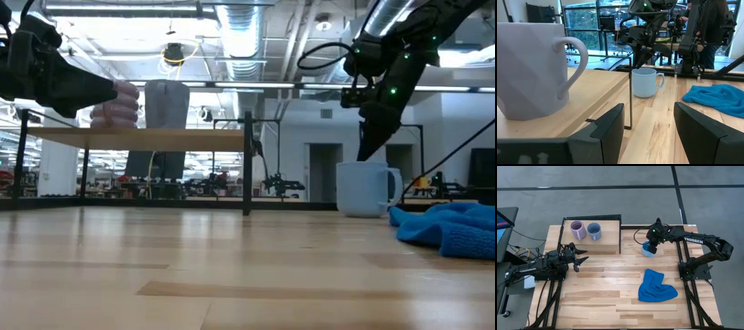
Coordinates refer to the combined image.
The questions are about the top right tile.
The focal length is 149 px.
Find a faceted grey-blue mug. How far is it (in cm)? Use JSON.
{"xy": [530, 68], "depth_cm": 14.1}
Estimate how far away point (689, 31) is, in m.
0.64
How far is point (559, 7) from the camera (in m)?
4.00
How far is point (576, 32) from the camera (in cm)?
476.1
